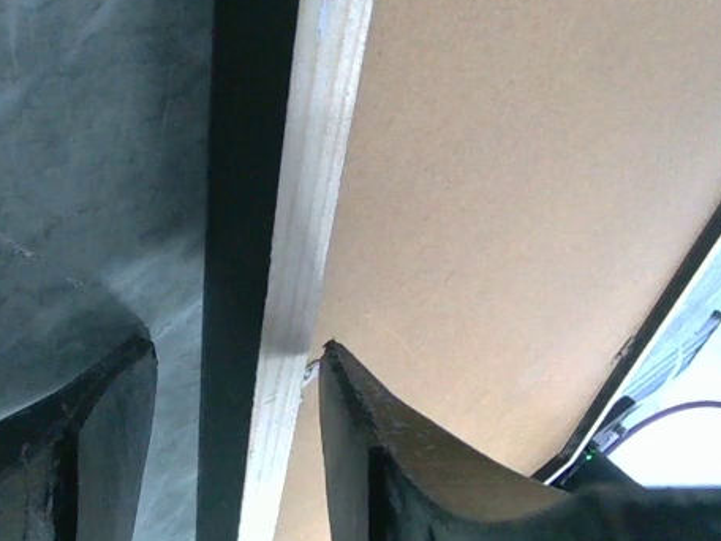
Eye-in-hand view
Need depth of the surface at (464, 84) from the camera. I need it in centimeters. A rough figure will do. Don't use digits. Sixteen centimetres
How distant is the surface at (464, 84) from the surface at (144, 530)? I need it in centimeters. A rough figure will do. Don't use digits. Fifteen centimetres
I want to know how far the surface at (596, 309) is from the camera. I need it in centimeters. A rough figure will do. Don't use digits. Thirty-six centimetres
Seen from the camera, which is farther off, the surface at (117, 201) or the surface at (144, 530)? The surface at (144, 530)
The surface at (388, 459) — depth? I need it in centimeters. A rough figure will do. Don't use digits. Eight centimetres
How far is the surface at (75, 75) from me, looking through this camera? I need it in centimeters. A rough figure will do. Don't use digits. Ten centimetres
